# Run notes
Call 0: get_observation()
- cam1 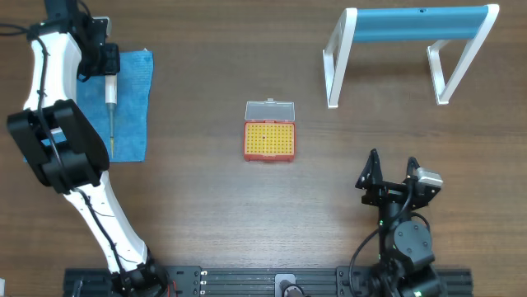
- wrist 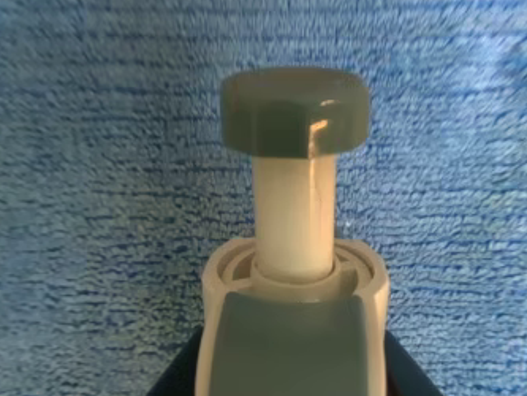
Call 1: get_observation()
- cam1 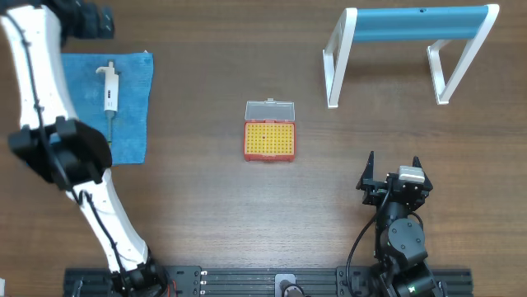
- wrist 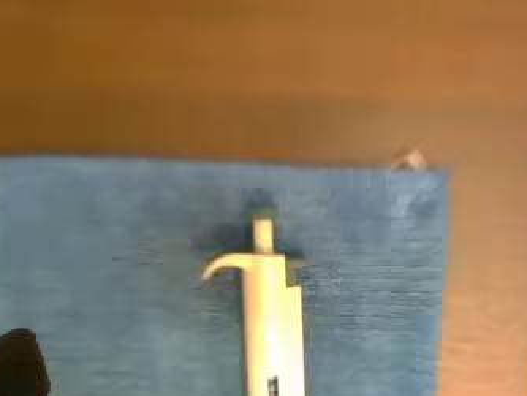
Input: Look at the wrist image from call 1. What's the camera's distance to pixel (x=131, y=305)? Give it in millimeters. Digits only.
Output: 304
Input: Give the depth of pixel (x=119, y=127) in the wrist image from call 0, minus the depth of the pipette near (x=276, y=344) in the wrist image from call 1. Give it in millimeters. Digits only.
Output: -126
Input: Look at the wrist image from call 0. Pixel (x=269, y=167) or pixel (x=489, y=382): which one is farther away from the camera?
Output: pixel (x=489, y=382)
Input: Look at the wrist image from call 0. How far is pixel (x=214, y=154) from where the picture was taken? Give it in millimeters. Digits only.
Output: 147
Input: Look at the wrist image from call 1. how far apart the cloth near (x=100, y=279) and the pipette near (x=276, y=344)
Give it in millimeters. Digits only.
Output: 111
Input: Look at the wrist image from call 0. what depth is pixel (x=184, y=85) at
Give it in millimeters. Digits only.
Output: 144
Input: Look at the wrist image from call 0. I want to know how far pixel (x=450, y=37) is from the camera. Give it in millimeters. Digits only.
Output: 135
